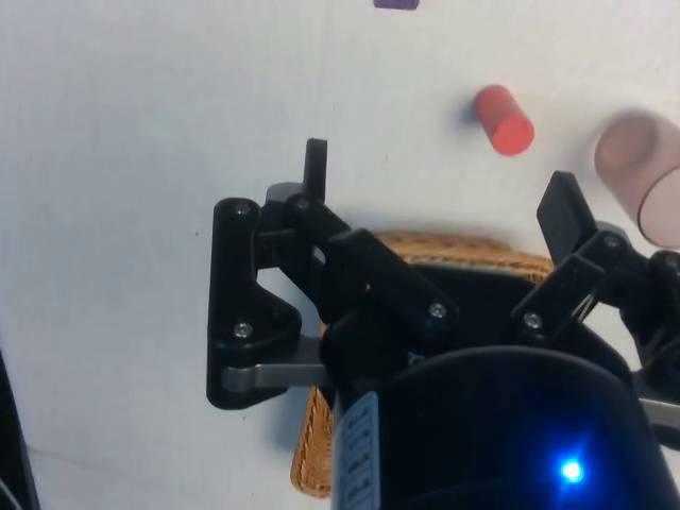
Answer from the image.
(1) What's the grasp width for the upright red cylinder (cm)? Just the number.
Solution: 2.7
